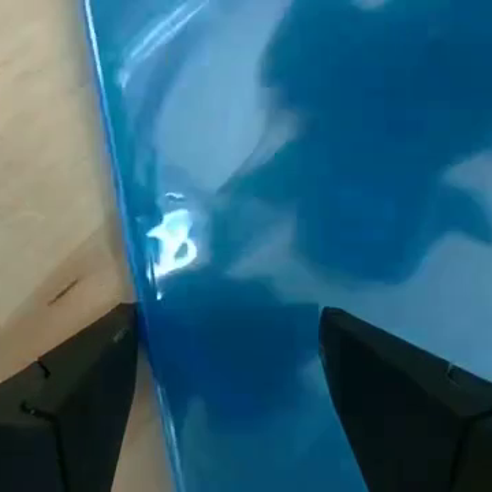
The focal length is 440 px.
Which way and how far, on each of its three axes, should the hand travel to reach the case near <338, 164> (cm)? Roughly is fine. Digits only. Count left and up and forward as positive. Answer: [-3, +4, +3]
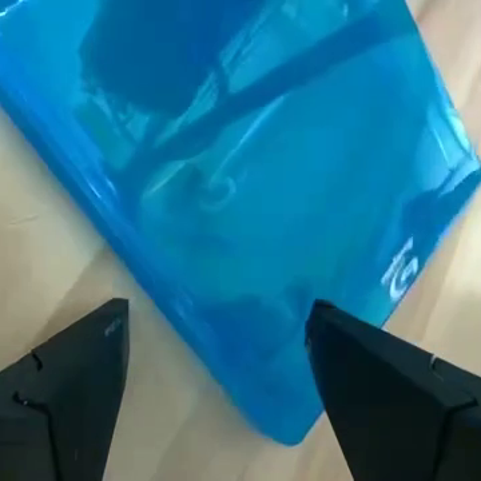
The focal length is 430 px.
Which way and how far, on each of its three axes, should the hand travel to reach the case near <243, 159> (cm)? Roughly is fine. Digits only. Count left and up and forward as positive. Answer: [-1, +4, +3]
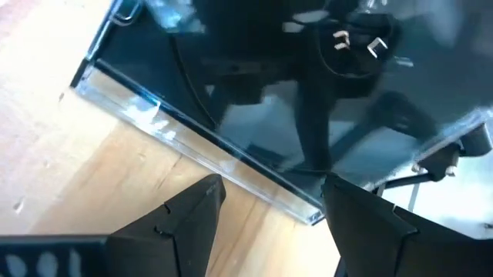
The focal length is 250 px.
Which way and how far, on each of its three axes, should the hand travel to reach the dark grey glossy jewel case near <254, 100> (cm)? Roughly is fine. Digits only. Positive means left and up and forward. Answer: [+1, +3, +2]
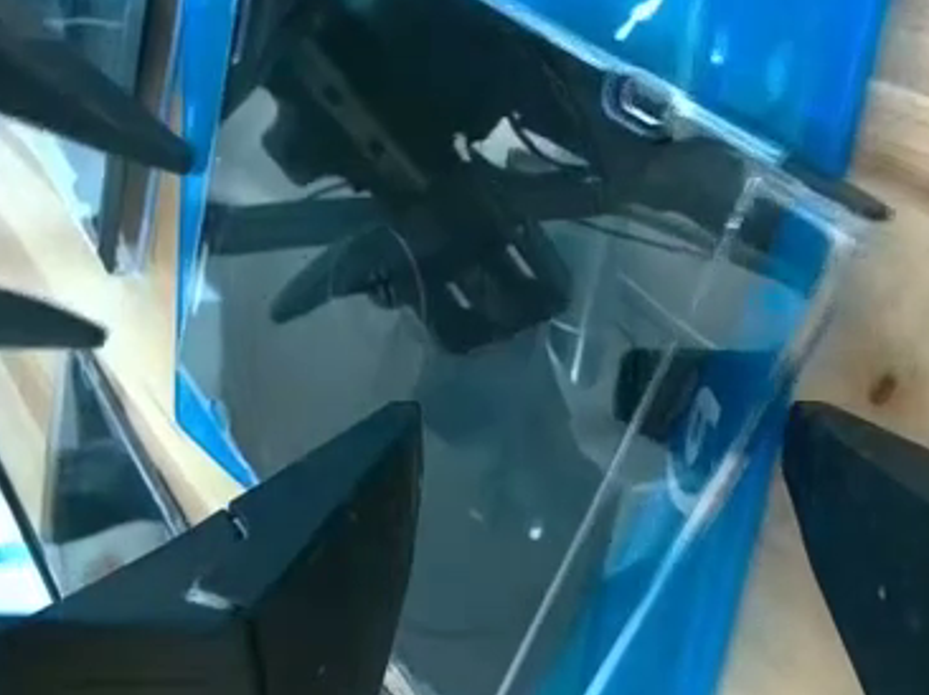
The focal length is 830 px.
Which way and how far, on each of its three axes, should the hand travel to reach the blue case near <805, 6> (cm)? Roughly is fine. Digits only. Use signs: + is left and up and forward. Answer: [-2, +6, +1]
